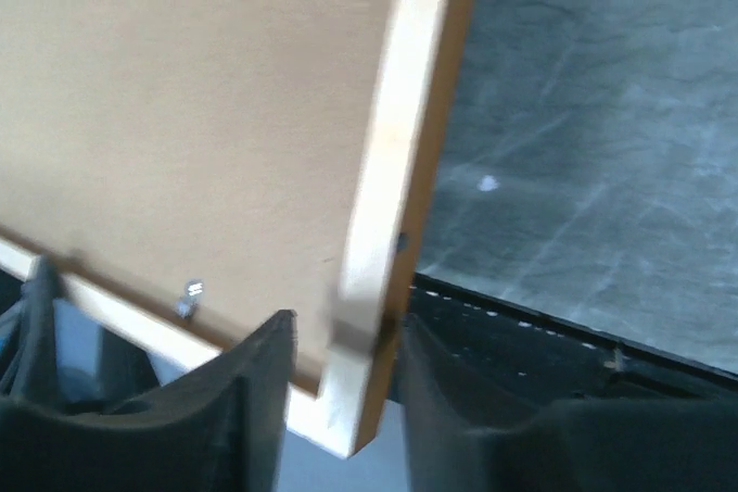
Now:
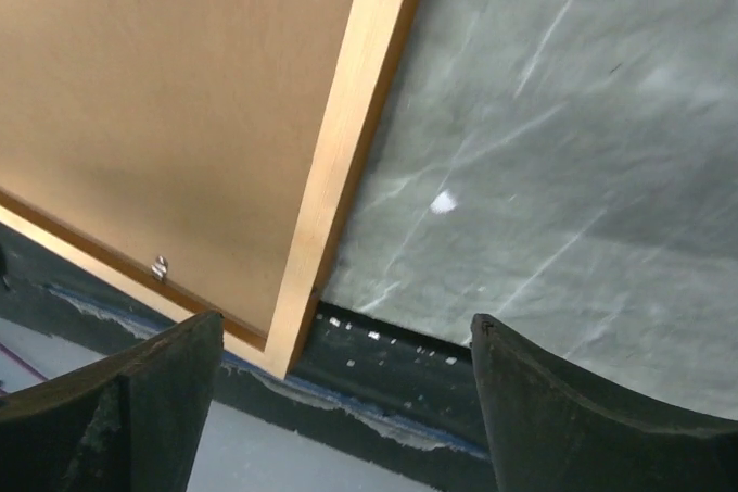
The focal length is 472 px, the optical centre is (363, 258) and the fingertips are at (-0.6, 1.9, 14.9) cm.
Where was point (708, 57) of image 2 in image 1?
[664, 77]
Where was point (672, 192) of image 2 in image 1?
[649, 172]
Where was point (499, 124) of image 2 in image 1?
[529, 126]
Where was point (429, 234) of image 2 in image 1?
[476, 208]
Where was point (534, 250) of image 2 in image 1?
[554, 218]
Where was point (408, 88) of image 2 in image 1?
[464, 103]
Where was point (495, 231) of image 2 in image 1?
[525, 204]
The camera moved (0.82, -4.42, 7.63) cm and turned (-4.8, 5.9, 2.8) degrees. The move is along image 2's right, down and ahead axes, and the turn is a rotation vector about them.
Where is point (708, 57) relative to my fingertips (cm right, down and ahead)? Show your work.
Match in image 1: (664, 77)
Lens distortion: small
Without the rotation = (664, 77) rotated by (4.8, -5.9, -2.8) degrees = (599, 29)
Parallax in x = 599 − 708 = -109 px
Pixels from centre = 599 − 363 = 236 px
Depth = (focal length × move right − pixels from centre × move ahead) ÷ parallax = (472 × 0.82 − 236 × 7.63) ÷ (-109) = (387.04 − 1800.68) ÷ (-109) = -1413.64 ÷ (-109) = 13.0 cm
Right of the camera ≈ 9.7 cm
Down from the camera ≈ -5.6 cm
From the fingertips = (right, down, depth) − fingertips = (9.7, -5.6, 13.0) − (-0.6, 1.9, 14.9) = (10.3, -7.5, -1.9) cm
If I closed now, would that point be between the fingertips? no
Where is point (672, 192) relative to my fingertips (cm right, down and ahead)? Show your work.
Match in image 1: (649, 172)
Lens distortion: small
Without the rotation = (649, 172) rotated by (4.8, -5.9, -2.8) degrees = (586, 124)
Parallax in x = 586 − 672 = -86 px
Pixels from centre = 586 − 363 = 223 px
Depth = (focal length × move right − pixels from centre × move ahead) ÷ parallax = (472 × 0.82 − 223 × 7.63) ÷ (-86) = (387.04 − 1701.49) ÷ (-86) = -1314.45 ÷ (-86) = 15.3 cm
Right of the camera ≈ 10.2 cm
Down from the camera ≈ -2.1 cm
From the fingertips = (right, down, depth) − fingertips = (10.2, -2.1, 15.3) − (-0.6, 1.9, 14.9) = (10.8, -4.0, 0.4) cm
If I closed now, would that point be between the fingertips? no
